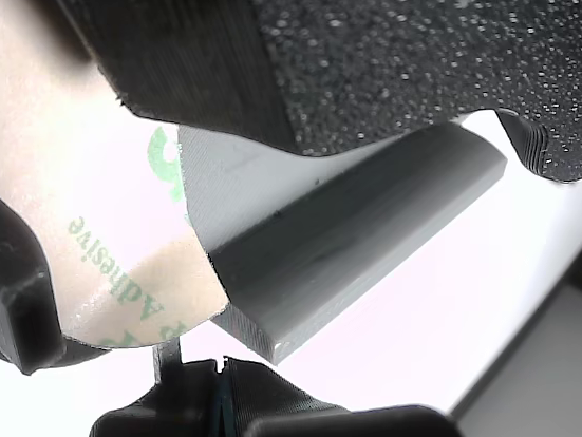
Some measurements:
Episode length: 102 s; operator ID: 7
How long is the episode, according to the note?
102 s
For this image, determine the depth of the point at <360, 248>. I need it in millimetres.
137 millimeters
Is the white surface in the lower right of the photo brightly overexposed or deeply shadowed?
Brightly overexposed
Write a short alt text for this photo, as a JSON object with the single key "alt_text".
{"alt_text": "Close-up from a gripper camera of a grey bar-shaped piece and a pale sheet with green print, framed by dark gripper parts on a bright white surface."}
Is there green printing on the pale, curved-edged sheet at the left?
Yes, there is.
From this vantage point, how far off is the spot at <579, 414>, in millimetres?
775 millimeters
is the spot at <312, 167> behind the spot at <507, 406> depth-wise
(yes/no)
no
